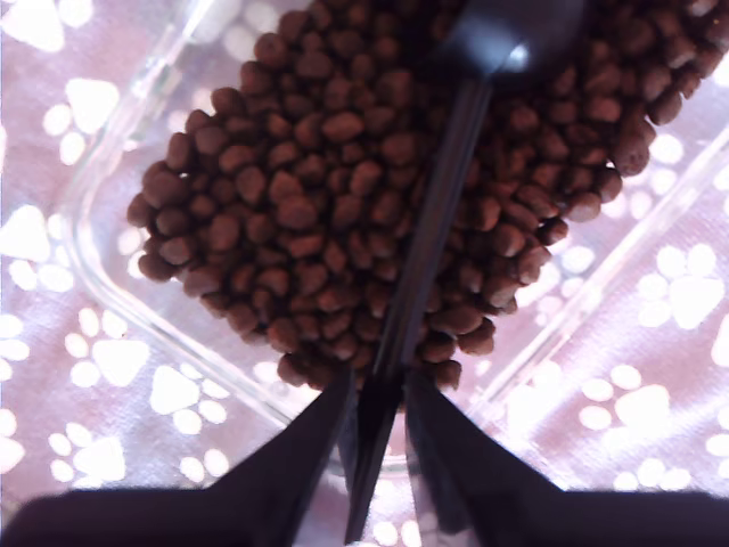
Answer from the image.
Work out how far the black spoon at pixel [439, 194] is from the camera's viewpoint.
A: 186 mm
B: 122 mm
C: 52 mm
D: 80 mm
B: 122 mm
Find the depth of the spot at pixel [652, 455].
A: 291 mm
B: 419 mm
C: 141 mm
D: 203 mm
D: 203 mm
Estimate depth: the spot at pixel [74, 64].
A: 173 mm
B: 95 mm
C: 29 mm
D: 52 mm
A: 173 mm
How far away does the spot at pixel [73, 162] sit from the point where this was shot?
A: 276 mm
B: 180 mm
B: 180 mm
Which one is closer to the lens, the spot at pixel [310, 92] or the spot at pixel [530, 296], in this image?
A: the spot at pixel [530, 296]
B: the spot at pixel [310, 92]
B: the spot at pixel [310, 92]
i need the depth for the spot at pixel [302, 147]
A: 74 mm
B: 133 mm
B: 133 mm
